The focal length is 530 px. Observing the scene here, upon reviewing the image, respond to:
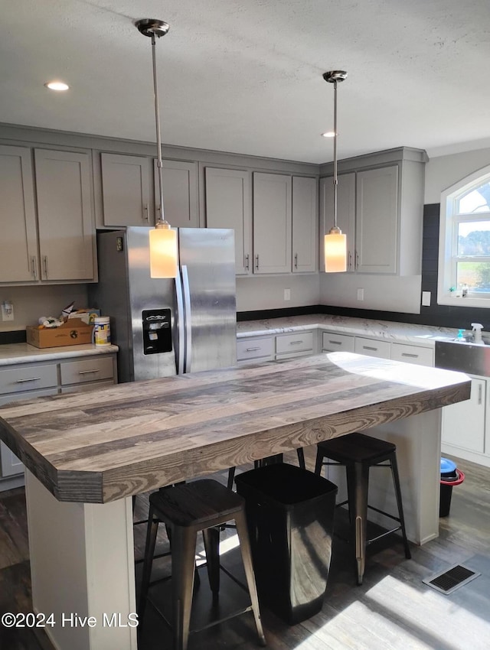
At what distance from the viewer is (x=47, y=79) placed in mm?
2521

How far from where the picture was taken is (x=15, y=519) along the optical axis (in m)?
3.06

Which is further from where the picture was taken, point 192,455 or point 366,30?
point 366,30

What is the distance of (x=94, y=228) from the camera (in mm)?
3855

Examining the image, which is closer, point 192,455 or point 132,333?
point 192,455

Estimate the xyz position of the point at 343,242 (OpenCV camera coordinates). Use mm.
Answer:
(465, -393, 2492)

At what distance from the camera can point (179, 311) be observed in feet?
12.3

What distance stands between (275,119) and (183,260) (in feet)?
3.76

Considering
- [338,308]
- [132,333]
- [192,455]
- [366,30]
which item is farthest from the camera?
[338,308]

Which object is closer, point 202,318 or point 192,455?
point 192,455

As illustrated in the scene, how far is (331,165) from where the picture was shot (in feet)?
16.2

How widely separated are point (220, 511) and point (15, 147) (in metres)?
2.83

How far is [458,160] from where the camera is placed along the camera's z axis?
4238 mm

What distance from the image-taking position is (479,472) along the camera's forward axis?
3617 mm

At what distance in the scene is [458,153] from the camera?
13.8ft

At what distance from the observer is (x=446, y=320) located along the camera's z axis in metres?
4.43

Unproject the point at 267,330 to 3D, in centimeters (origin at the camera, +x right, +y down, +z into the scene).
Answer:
(19, 5, 454)

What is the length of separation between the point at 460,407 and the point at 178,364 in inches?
81.1

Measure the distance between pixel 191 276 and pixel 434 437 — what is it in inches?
79.1

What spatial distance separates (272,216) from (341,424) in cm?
315

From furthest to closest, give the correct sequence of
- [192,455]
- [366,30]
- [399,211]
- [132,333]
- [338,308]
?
[338,308] → [399,211] → [132,333] → [366,30] → [192,455]

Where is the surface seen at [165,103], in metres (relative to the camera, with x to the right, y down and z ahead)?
(-0.44, -1.24, 2.96)

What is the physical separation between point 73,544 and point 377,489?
5.74 feet
